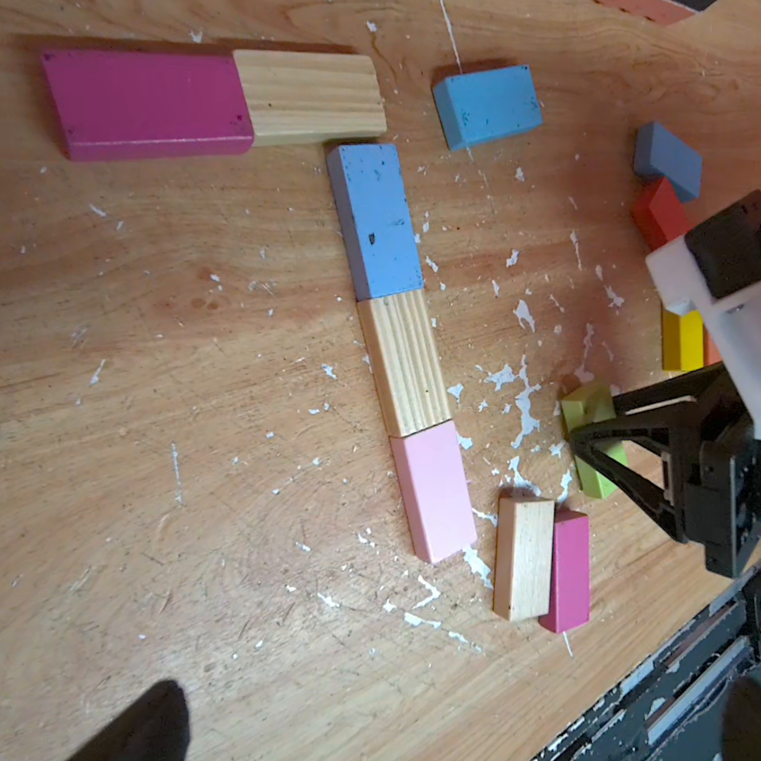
**Question:** Quick question, how long is the pale pink block seen at (433, 492)?
**Answer:** 0.06 meters

**Question:** What's the actual width across the blue block seen at (375, 219)?
**Answer:** 0.03 meters

**Question:** Edge to edge, how wide is the pale pink block seen at (433, 492)?
**Answer:** 0.03 meters

